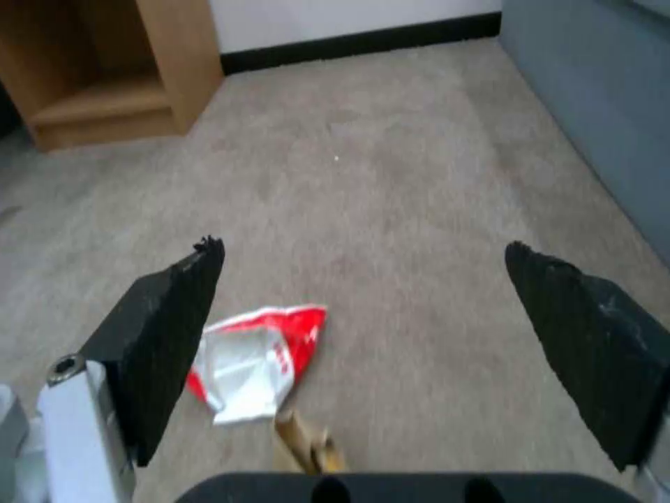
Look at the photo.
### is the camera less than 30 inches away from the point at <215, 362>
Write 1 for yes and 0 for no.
1

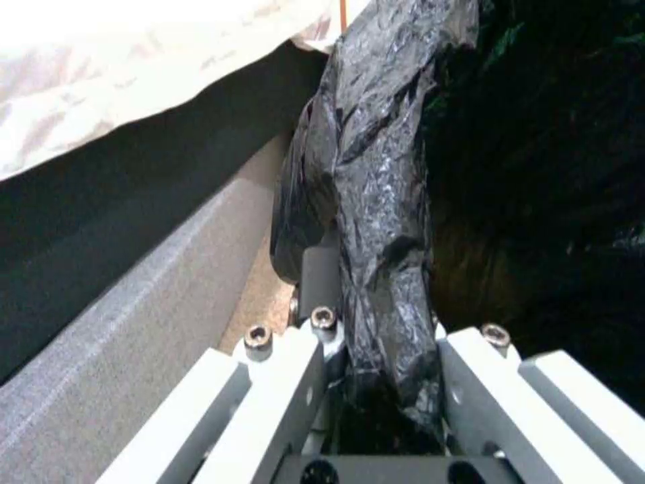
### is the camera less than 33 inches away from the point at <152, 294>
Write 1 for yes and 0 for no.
1

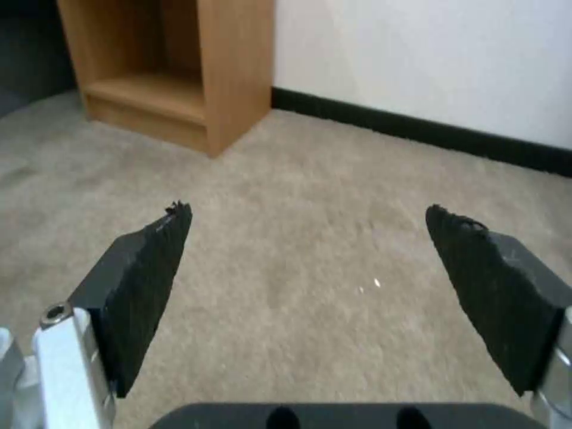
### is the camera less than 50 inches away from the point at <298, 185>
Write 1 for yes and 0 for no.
1

